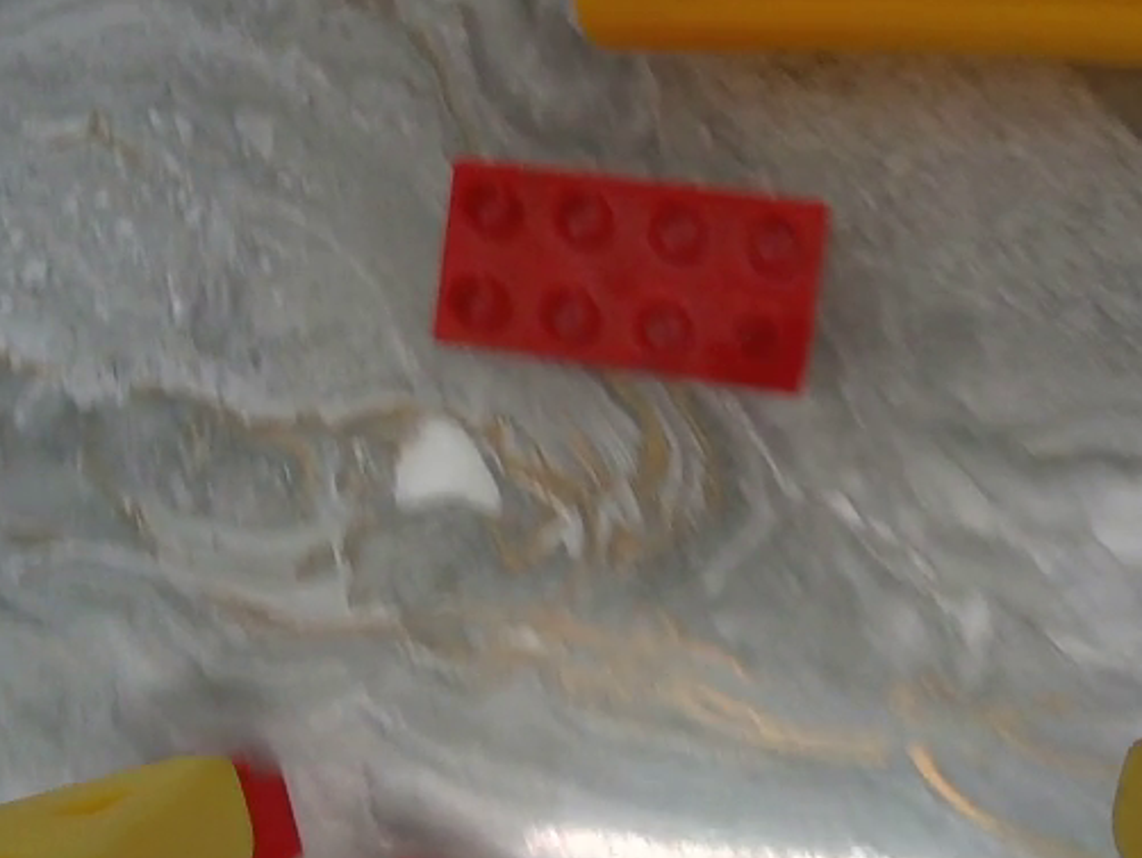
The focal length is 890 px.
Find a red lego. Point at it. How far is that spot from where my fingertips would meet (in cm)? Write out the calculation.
Where the fingertips would meet: pixel (682, 792), depth ≈ 9.3 cm
Red lego: pixel (692, 283), depth ≈ 14.5 cm
Ahead = object depth - fingertip depth = 14.5 - 9.3 = 5.2 cm
Right of the fingertips ≈ 0.2 cm
Down from the fingertips ≈ -6.4 cm
Straight-line distance = √(ahead² + right² + down²) = √(5.2² + 0.2² + (-6.4)²) = 8.2 cm
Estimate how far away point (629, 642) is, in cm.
17.2
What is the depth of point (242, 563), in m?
0.181
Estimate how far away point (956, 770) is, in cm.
16.6
